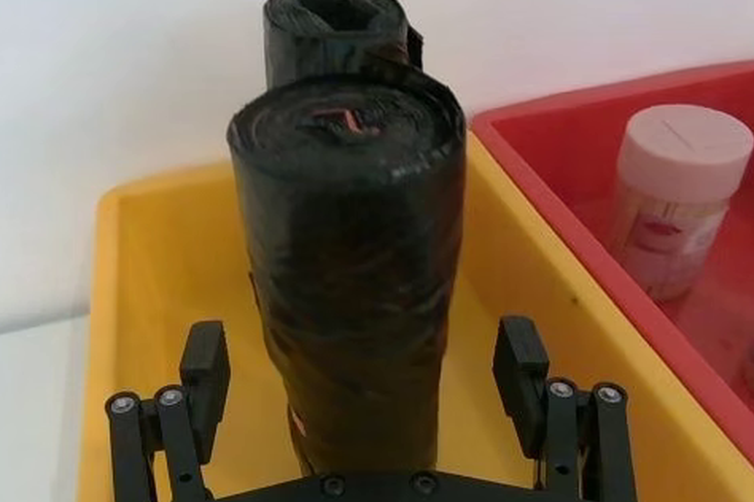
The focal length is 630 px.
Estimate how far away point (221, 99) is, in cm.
28.8
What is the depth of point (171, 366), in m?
0.305
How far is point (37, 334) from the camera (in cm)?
33.3
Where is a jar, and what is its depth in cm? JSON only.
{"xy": [686, 153], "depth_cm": 27.6}
